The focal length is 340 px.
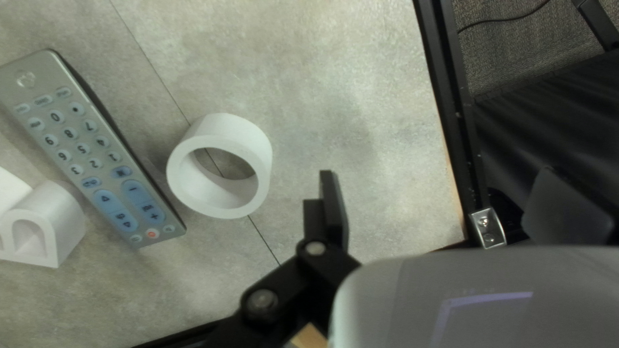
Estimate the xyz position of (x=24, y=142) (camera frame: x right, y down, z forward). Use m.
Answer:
(-0.203, -0.026, 0.250)

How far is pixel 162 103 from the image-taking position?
23.9 centimetres

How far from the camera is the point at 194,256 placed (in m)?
0.308

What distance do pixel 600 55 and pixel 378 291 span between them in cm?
135.0

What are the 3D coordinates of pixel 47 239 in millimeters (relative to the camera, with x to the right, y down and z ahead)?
(-183, 43, 244)

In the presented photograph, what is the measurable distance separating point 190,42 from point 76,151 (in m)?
0.103

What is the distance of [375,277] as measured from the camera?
8.1 centimetres

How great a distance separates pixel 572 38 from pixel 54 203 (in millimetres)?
1338

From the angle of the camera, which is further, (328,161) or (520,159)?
(520,159)

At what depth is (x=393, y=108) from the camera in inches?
9.69

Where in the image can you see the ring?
(226, 207)

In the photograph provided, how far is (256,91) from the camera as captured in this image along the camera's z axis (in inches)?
9.34

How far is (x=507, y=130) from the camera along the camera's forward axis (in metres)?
0.894

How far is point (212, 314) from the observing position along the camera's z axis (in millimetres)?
348

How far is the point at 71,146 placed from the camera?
0.224 metres

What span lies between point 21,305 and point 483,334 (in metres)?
0.416

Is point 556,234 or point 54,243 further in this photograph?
point 54,243
